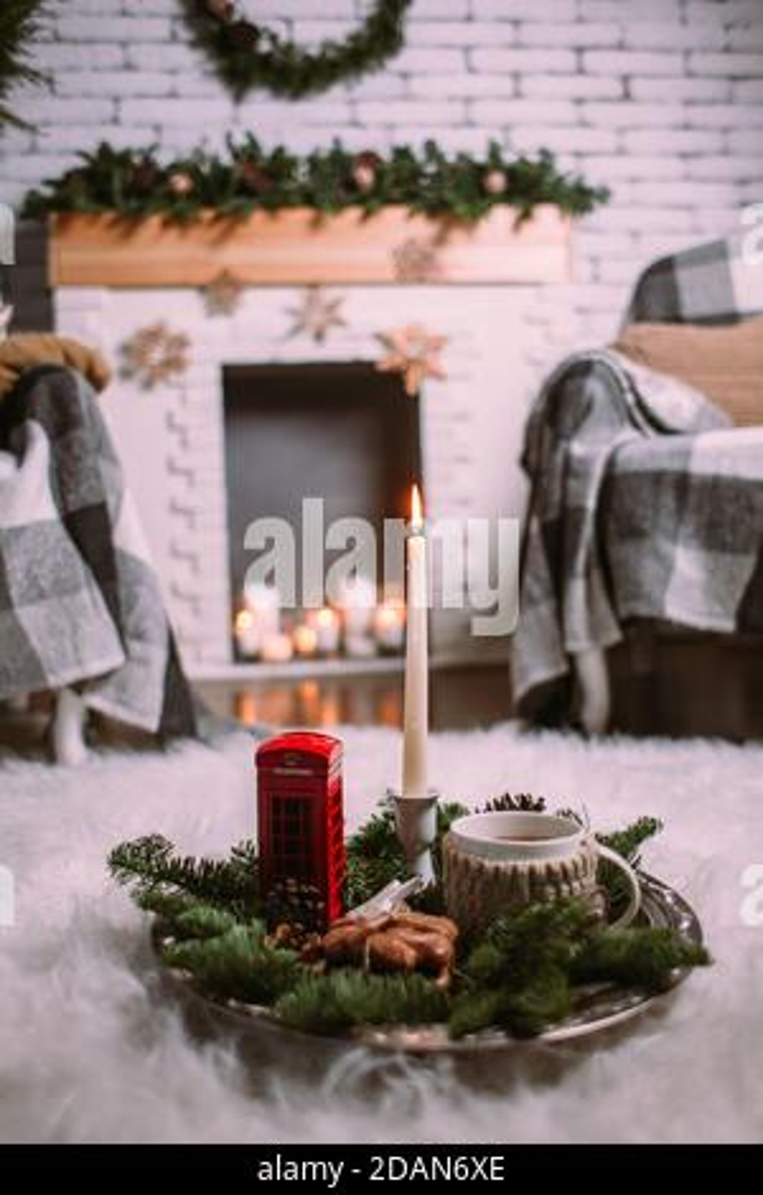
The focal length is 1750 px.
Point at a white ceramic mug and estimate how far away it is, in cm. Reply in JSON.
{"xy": [525, 863], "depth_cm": 112.2}
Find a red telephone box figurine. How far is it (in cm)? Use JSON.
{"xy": [301, 819], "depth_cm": 116.6}
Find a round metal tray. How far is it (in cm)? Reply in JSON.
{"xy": [489, 1041], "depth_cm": 102.0}
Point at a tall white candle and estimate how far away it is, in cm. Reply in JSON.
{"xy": [415, 659], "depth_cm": 116.7}
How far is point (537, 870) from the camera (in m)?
1.12
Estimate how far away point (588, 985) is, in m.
1.08
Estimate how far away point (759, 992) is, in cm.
120.8
